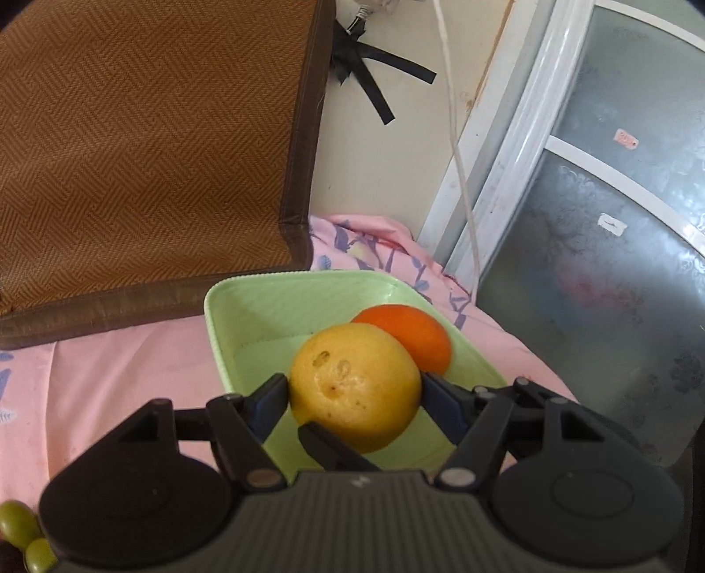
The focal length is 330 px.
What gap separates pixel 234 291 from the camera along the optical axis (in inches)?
8.60

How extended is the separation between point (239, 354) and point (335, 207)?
25.0 cm

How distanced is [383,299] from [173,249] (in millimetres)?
207

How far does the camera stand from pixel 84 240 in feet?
0.713

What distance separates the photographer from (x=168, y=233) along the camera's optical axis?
272 mm

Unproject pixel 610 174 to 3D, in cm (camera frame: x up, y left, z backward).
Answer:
(16.6, -32.0, -30.7)

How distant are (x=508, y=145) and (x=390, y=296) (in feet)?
1.064

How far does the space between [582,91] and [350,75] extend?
320 millimetres

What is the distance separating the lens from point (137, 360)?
0.628ft

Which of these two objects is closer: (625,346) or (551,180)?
(625,346)

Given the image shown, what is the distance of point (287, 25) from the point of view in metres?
0.210

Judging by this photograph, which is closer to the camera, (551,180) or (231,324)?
(231,324)

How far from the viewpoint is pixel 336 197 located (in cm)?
40.1

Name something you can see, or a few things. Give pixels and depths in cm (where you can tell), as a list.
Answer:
- brown woven mat [146,132]: 20.5 cm
- large yellow citrus fruit [353,388]: 12.7 cm
- pink floral cloth [110,374]: 17.2 cm
- pale green tray [220,335]

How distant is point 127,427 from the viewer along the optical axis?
0.232 ft

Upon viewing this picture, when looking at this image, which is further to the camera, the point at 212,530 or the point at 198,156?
the point at 198,156

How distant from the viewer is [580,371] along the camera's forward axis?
383mm

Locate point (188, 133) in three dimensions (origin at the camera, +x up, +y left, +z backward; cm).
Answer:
(14.8, 15.0, -22.9)
